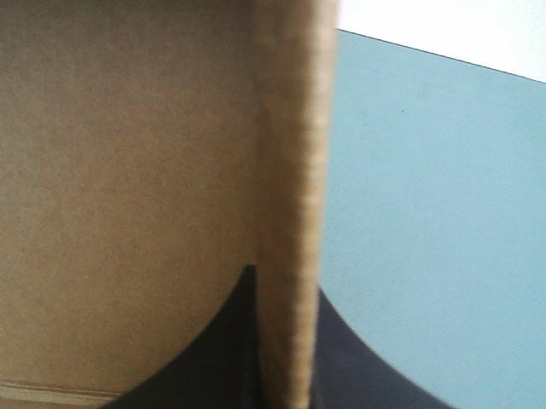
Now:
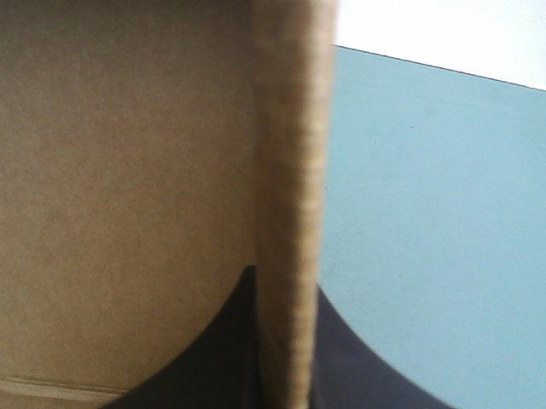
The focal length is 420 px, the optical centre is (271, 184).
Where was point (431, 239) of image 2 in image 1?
[415, 222]
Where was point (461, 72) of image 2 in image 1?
[452, 58]
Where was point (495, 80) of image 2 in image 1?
[488, 68]
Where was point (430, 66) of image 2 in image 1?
[423, 51]
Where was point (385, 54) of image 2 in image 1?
[379, 39]
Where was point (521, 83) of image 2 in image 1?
[514, 72]
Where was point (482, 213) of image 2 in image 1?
[467, 198]
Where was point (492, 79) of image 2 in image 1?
[485, 67]
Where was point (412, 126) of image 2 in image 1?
[403, 111]
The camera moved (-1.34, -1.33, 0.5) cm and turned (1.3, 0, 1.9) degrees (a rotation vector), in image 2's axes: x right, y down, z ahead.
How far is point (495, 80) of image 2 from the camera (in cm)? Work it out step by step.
In image 1: (488, 68)
Lens distortion: small
Corrected for the turn = (488, 68) rotated by (-1.3, 0, -1.9) degrees = (483, 71)
Disparity in x = 483 - 495 = -12 px
Pixels from centre = 483 - 271 = 212 px
Depth = (focal length × move right - pixels from centre × move ahead) / disparity = (420 × (-1.34) - 212 × 0.5) / (-12) = (-562.8 - 106) / (-12) = -668.8 / (-12) = 55.7 cm
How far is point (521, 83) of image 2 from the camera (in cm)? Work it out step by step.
In image 1: (514, 72)
Lens distortion: small
Corrected for the turn = (514, 72) rotated by (-1.3, 0, -1.9) degrees = (509, 74)
Disparity in x = 509 - 521 = -12 px
Pixels from centre = 509 - 271 = 238 px
Depth = (focal length × move right - pixels from centre × move ahead) / disparity = (420 × (-1.34) - 238 × 0.5) / (-12) = (-562.8 - 119) / (-12) = -681.8 / (-12) = 56.8 cm
